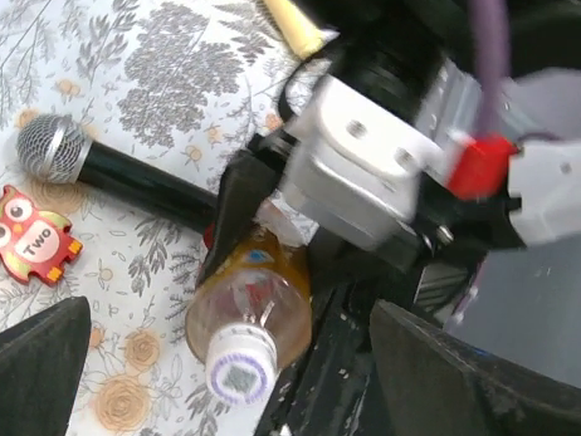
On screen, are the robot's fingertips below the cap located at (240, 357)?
Nope.

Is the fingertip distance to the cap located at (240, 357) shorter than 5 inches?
Yep.

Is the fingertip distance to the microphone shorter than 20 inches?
Yep.

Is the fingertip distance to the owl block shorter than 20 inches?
Yep.

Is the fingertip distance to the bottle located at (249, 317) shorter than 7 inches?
Yep.

